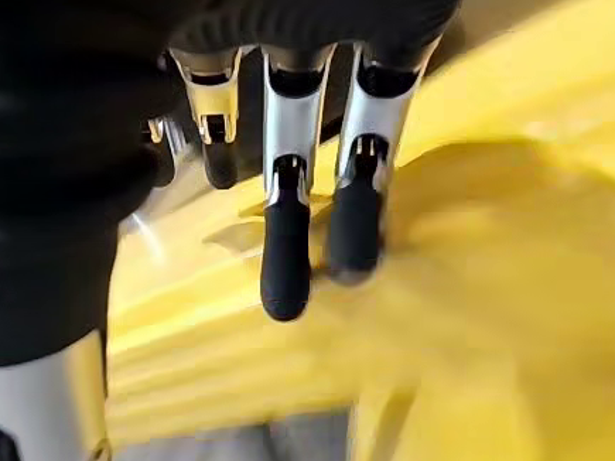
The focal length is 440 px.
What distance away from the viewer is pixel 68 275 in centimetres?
5.9

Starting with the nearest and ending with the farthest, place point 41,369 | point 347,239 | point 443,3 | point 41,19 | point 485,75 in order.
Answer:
1. point 41,19
2. point 41,369
3. point 443,3
4. point 347,239
5. point 485,75

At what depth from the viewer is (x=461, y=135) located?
19.0cm

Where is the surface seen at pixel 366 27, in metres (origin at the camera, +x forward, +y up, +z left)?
(0.090, 0.039, -0.011)

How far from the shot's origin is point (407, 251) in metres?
0.171

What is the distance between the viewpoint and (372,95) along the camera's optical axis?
12.4 centimetres

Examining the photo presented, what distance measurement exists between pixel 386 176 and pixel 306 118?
1.17 inches

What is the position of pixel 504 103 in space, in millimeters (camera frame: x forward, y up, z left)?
(182, 48, -74)

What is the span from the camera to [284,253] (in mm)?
136

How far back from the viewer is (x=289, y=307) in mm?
135

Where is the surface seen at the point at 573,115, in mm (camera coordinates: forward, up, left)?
(174, 41, -95)

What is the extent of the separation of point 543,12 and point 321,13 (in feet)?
0.485

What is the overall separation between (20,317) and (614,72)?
0.195 meters

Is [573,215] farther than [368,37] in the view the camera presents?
Yes

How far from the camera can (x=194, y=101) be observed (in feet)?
0.492

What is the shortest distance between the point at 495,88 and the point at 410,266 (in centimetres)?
7.6

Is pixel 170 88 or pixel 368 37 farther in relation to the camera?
pixel 368 37

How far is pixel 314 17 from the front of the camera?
0.083 m

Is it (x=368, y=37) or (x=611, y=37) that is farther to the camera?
(x=611, y=37)

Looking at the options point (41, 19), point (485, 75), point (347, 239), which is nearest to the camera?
point (41, 19)

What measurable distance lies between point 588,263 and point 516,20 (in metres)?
0.103

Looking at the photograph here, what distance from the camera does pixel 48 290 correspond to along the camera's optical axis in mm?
59

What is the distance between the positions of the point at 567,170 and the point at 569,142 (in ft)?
0.042
